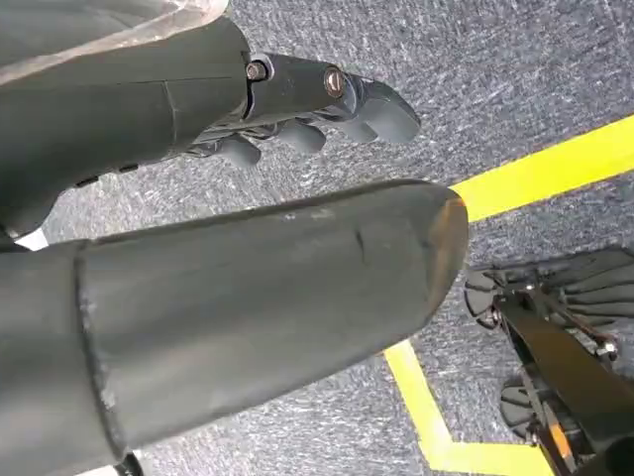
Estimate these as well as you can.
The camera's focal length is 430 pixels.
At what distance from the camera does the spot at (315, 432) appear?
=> 36.5 inches.
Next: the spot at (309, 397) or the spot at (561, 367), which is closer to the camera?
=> The spot at (561, 367).
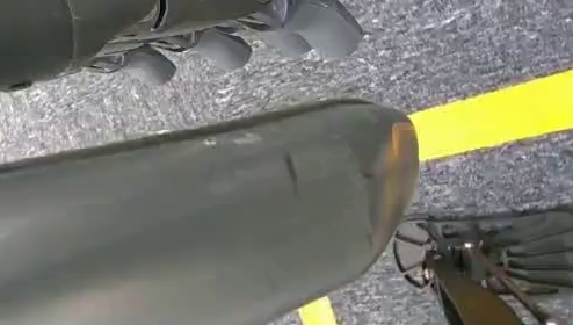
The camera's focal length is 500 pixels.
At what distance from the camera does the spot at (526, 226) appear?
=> 22.9 inches.
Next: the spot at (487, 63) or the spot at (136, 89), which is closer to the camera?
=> The spot at (487, 63).
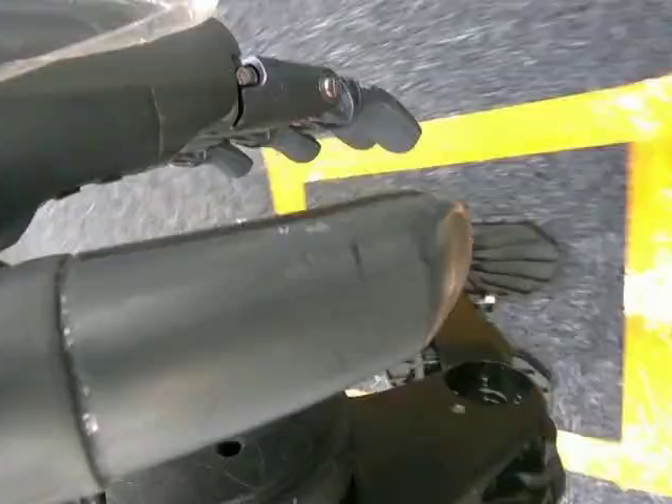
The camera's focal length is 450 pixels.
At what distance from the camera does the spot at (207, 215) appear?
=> 31.0 inches.
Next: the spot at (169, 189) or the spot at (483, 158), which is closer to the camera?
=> The spot at (483, 158).
